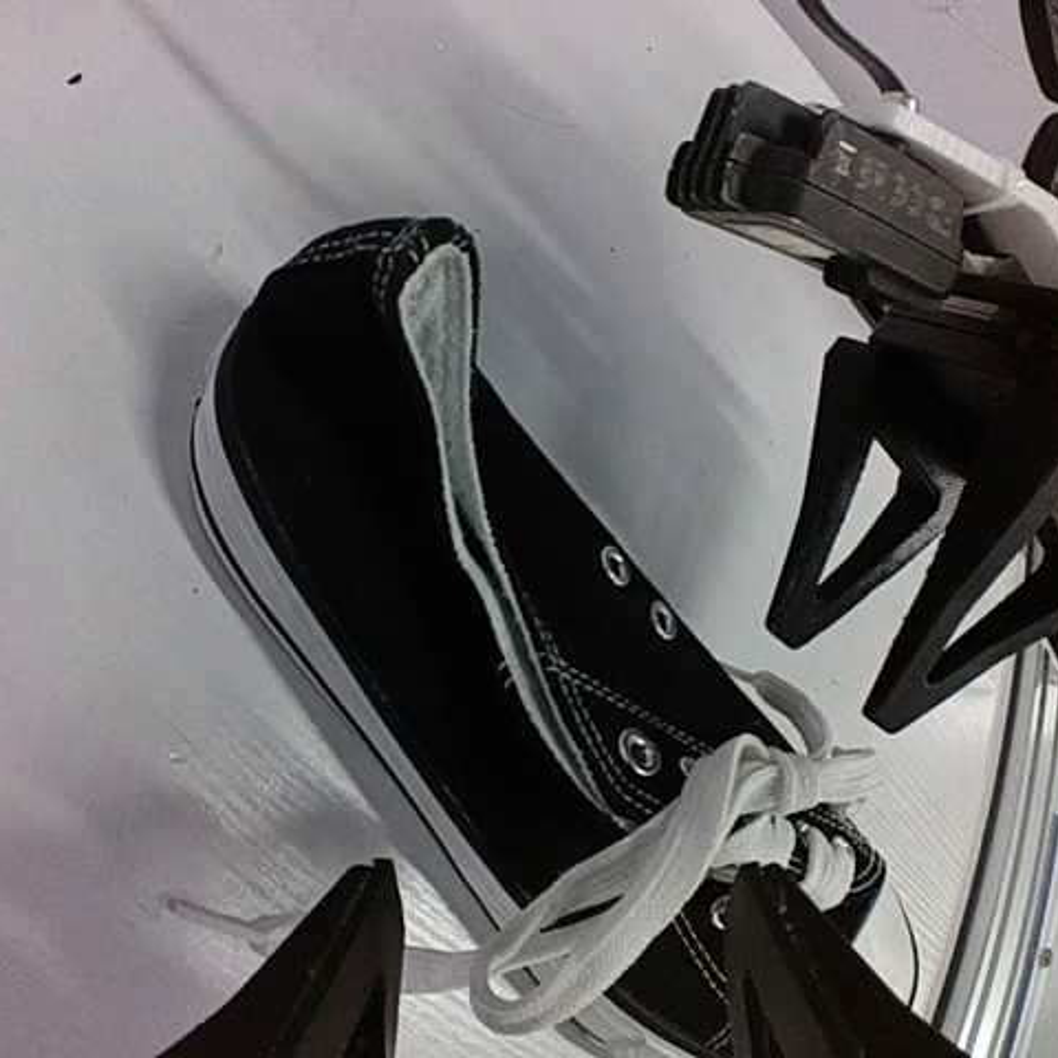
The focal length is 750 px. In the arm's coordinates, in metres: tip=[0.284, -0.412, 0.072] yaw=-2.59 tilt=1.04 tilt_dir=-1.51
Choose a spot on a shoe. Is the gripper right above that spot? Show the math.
Shoe: pixel (589, 770)
Spot straight below the gripper: (378, 865)
Error right in the image ~ 0.021 m
Error up in the image ~ 0.020 m
Image right, in the arm's axes = (cos(yaw), sin(yaw)) = (cos(-2.59), sin(-2.59)) = (-0.852, -0.524)
Image up, in the arm's axes = (-sin(yaw), cos(yaw)) = (0.524, -0.852)
Move = error right * image right + error up * image up = 0.021 * (-0.852, -0.524) + 0.020 * (0.524, -0.852) = (-0.007, -0.028) m
New position = tip + move = (0.284, -0.412) + (-0.007, -0.028) = (0.277, -0.440) m
Length of the move = sqrt((-0.007)**2 + (-0.028)**2) = 0.029 m
Lined up (within 0.02 m)? 0.029 >= 0.02, so no
